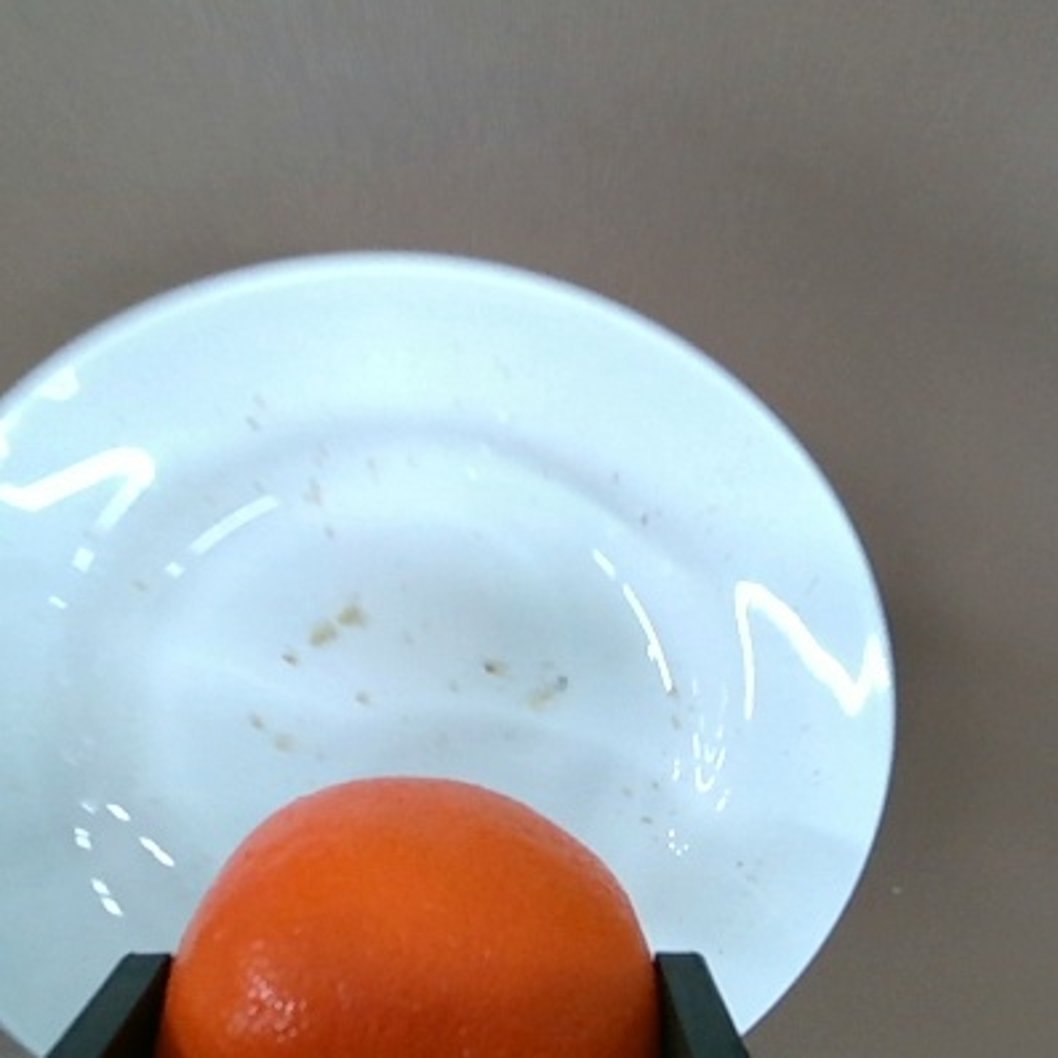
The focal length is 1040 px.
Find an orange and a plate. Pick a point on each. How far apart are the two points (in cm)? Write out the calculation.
Orange: at (411, 1019), depth: about 12.2 cm
Plate: at (337, 518), depth: about 23.9 cm
Offset in the image plane: about 7.3 cm
Depth offset = 23.9 - 12.2 = 11.7 cm
Distance = sqrt(offset in the image plane^2 + depth offset^2) = sqrt(7.3^2 + 11.7^2) = 13.8 cm
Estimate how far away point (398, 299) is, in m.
0.199
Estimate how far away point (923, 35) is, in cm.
21.9
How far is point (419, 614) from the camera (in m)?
0.250
